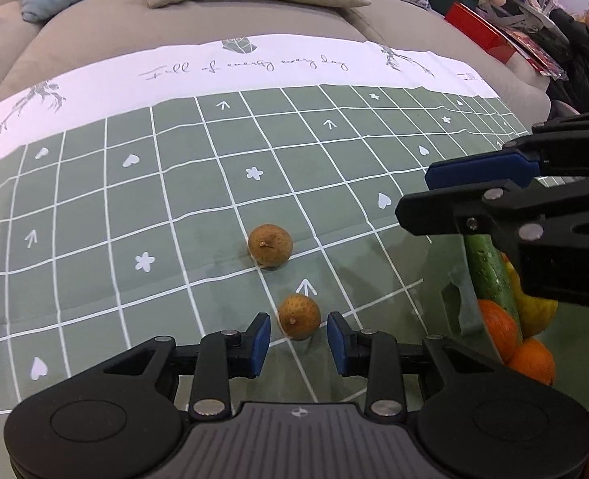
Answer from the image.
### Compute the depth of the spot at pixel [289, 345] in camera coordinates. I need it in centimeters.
17.5

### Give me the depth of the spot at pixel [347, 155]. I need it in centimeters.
26.8

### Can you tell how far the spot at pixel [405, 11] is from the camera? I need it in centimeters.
65.2

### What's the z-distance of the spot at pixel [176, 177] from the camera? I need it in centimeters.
21.9

